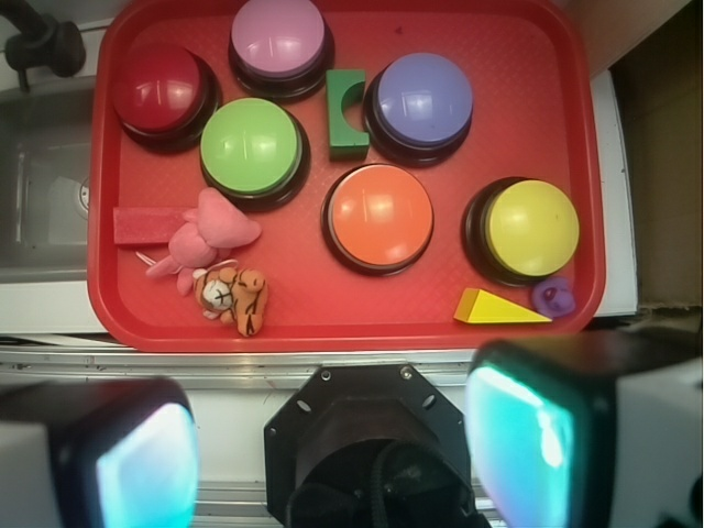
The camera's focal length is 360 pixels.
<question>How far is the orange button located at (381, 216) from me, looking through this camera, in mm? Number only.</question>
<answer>254</answer>
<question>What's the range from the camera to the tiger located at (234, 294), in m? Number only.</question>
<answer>0.256</answer>
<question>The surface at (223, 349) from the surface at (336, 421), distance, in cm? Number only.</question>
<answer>9.9</answer>
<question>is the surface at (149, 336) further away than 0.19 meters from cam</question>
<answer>Yes</answer>
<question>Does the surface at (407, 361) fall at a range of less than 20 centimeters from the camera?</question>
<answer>No</answer>
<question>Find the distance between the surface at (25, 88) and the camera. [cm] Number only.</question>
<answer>28.9</answer>
